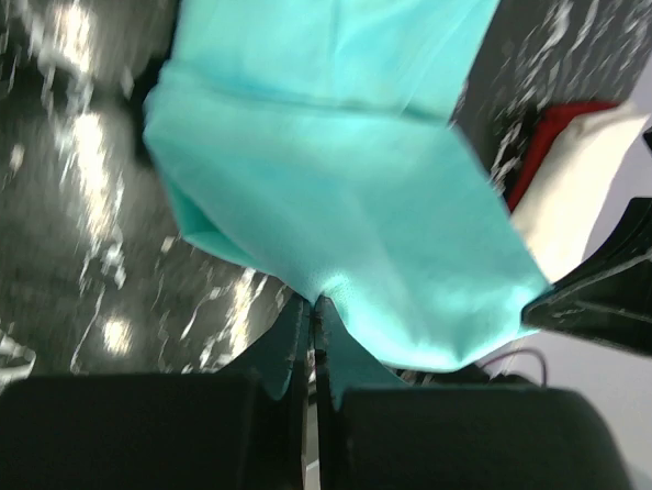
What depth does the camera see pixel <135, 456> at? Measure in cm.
3.0 cm

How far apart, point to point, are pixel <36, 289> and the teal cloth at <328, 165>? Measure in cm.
17.6 cm

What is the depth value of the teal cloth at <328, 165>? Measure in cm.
26.3 cm

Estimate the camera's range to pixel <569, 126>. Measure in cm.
44.2 cm

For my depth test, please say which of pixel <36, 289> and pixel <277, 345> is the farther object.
pixel <36, 289>

